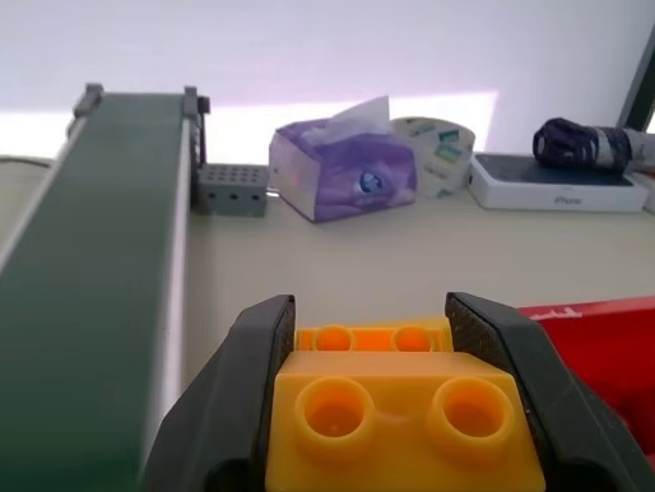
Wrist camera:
1. Can you see a yellow-orange block? (Y/N)
Y.
